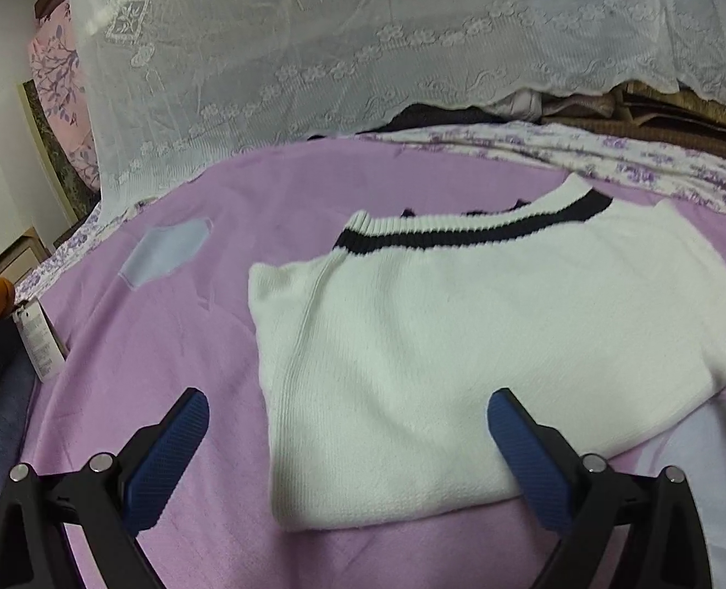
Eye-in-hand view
- Less than 10cm between the lens and the white knit sweater at (460, 343)? Return JSON.
- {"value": false}
- Camera distance of the spot at (428, 509) (centimetres)? Return JSON.
- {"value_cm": 12.0}
- Camera distance of the purple bedspread at (175, 332) (centimetres)? Return JSON.
- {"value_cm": 25.1}
- Between the spot at (125, 282) and the spot at (145, 310), what's closest to the camera? Return JSON.
- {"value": "spot at (145, 310)"}
- How far does the camera sit from the spot at (267, 286) (centimetres)? Return JSON.
- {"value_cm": 24.7}
- Which is nearer in depth, the spot at (97, 224) or the spot at (76, 261)? Return JSON.
- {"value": "spot at (76, 261)"}
- How far does the spot at (205, 24) lie from the point of view of this shot (centimetres)? Return JSON.
- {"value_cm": 51.8}
- how far apart the white knit sweater at (460, 343) and the spot at (145, 310)
Give it in centimetres. Return JSON.
- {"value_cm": 29.6}
